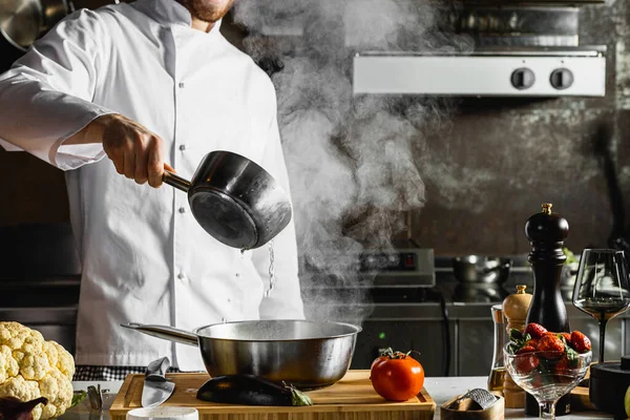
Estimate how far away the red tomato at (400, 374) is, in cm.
131.2
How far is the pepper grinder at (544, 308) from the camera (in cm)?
152.1
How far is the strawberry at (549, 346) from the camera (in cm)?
128.5
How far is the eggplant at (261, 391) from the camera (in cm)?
128.6
